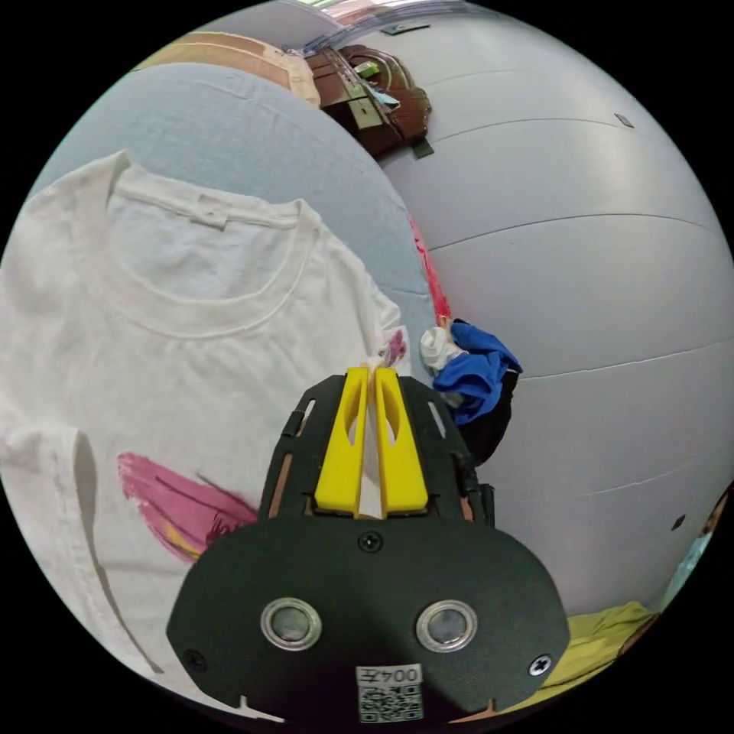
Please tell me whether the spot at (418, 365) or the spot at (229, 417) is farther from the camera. The spot at (418, 365).
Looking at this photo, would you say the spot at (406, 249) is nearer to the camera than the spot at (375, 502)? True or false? False.
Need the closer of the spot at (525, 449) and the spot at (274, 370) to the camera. The spot at (274, 370).
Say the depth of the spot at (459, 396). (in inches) 18.9 inches.
